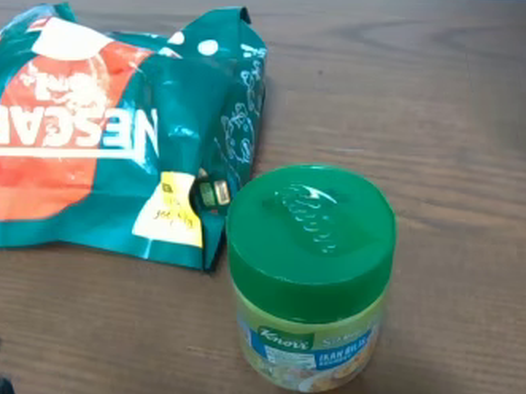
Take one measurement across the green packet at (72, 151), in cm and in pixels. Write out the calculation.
Real size ~ 12.3 cm
Edge pixels: (63, 239), (85, 28)
Size in the image = sqrt((85 - 63)**2 + (239 - 28)**2) = 212 px
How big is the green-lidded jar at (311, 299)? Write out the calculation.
Real size ~ 9.9 cm
Edge pixels: (311, 166), (311, 391)
Size in the image = 391 - 166 = 225 px
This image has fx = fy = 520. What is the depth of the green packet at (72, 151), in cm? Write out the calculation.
Distance = focal length * real size / size in the image = 520 * 12.3 / 212 = 30.2 cm
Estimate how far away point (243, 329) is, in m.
0.220
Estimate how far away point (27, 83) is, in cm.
28.9
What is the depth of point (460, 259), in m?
0.290
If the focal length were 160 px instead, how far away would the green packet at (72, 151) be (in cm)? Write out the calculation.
Distance = focal length * real size / size in the image = 160 * 12.3 / 212 = 9.3 cm
